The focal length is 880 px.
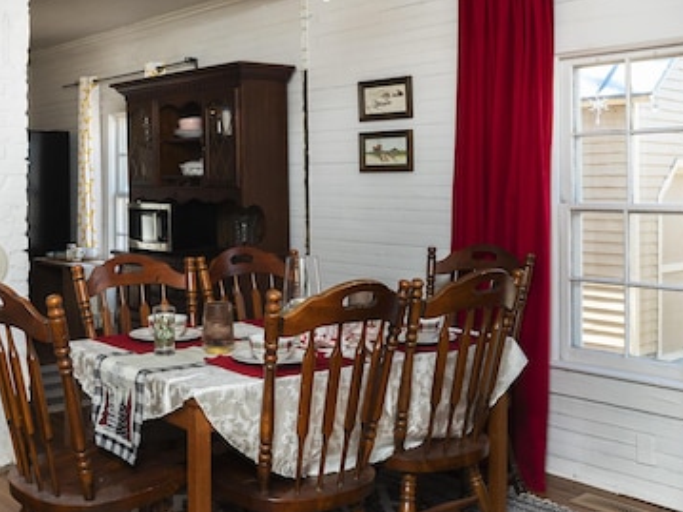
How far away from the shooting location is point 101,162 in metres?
7.09

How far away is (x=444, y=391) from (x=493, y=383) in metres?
0.17

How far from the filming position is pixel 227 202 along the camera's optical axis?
5.51 meters

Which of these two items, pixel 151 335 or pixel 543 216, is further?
pixel 543 216

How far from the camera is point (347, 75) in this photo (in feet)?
16.3

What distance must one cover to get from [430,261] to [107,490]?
6.96 feet

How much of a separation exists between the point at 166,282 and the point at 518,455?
1.83 m

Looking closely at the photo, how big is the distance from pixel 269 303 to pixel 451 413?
2.97 feet

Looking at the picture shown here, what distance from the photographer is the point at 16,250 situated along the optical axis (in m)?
4.05

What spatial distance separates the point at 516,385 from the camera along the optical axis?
4.17 m

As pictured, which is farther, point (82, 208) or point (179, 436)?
point (82, 208)

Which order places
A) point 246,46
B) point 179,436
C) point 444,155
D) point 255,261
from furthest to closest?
point 246,46 > point 444,155 > point 255,261 > point 179,436

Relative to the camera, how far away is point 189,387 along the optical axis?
2436 millimetres

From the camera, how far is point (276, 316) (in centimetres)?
230

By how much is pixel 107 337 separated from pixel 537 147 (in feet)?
6.78

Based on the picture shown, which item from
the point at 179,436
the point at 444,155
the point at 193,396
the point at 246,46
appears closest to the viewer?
the point at 193,396

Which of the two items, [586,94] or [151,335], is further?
[586,94]

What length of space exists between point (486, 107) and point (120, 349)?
2.17m

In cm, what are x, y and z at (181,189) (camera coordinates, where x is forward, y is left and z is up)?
(550, 102, 42)

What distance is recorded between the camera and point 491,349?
298cm

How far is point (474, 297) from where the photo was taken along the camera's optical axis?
9.09 feet

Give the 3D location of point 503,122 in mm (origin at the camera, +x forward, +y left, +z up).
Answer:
(4123, -740, 617)

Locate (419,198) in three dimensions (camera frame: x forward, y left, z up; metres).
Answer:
(4.65, -0.40, 0.30)
